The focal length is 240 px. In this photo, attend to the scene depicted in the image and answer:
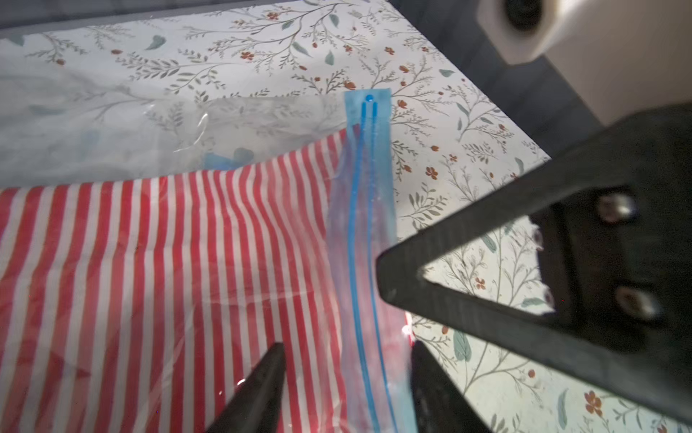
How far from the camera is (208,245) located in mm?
179

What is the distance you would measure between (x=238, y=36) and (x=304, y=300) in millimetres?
308

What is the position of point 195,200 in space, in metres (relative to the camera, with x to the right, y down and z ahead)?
(-0.115, -0.011, 0.185)

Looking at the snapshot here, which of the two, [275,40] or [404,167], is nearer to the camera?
[404,167]

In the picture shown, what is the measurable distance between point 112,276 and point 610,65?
0.273 meters

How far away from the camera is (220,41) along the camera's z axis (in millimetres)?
287

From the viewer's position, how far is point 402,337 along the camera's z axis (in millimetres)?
169

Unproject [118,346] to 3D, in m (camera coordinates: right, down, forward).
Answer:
(-0.142, 0.077, 0.151)

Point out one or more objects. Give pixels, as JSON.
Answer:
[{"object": "blue zip strip", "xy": [369, 225]}]

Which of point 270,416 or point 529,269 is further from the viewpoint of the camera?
point 529,269

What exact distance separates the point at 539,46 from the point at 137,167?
0.880 ft

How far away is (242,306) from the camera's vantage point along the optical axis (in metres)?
0.173

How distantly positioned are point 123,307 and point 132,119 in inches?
6.16

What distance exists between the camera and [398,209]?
25.4 centimetres

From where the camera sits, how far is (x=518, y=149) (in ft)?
1.166

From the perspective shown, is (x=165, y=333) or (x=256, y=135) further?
(x=256, y=135)

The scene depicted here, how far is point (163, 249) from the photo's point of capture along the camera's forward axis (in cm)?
17.3

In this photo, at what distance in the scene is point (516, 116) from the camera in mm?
408
